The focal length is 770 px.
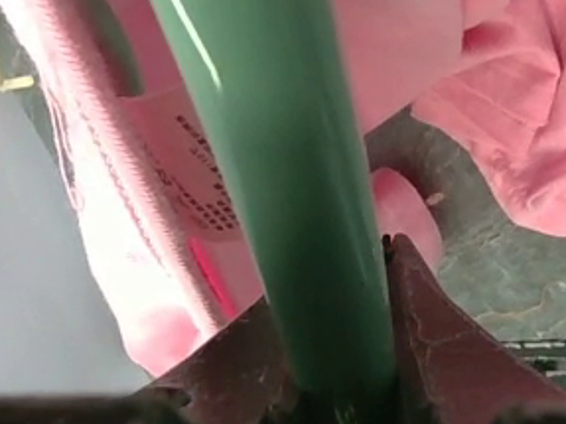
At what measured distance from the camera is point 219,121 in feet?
0.225

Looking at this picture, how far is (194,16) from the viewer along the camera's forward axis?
6.2cm

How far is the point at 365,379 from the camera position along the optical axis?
0.298 feet

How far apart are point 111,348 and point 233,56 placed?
858 mm

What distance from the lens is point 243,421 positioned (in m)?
0.070

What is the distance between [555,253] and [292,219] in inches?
12.29

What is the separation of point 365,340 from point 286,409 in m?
0.014

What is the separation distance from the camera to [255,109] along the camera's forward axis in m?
0.067

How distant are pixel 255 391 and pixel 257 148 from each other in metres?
0.026

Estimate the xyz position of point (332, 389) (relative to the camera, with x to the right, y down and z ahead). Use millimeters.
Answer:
(6, 21, 91)

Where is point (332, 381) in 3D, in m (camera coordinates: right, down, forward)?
(0.006, 0.020, 0.090)

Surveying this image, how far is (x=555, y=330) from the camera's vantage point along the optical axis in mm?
384

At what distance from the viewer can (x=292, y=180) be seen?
0.072 m

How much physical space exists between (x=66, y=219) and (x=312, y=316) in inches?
32.81

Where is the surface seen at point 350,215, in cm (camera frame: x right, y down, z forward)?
(0.7, 0.0, 7.6)

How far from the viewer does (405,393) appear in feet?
0.275

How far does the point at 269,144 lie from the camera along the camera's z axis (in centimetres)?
7.0

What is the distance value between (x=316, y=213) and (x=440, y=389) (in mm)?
23
